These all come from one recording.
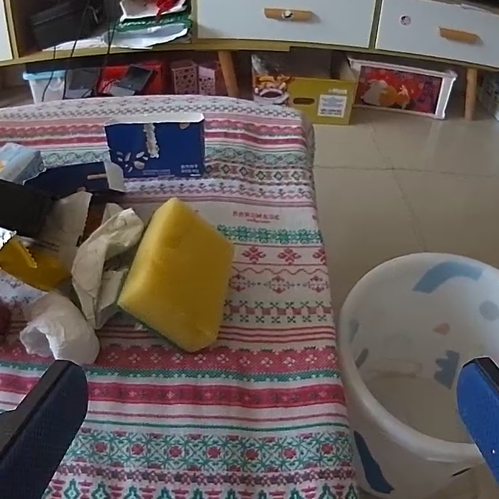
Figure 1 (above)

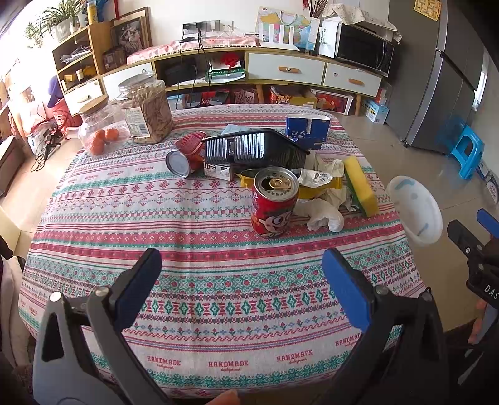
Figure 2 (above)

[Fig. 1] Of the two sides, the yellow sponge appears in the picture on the left.
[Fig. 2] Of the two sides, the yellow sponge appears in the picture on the right.
